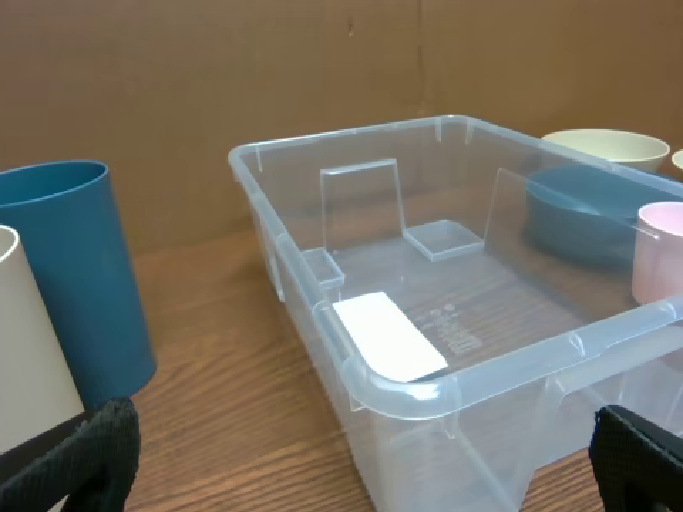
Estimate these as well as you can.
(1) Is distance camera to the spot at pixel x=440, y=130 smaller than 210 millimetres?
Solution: No.
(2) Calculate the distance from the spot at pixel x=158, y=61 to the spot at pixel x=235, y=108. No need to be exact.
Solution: About 93 millimetres.
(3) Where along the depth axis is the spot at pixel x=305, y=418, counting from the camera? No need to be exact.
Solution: About 327 millimetres.
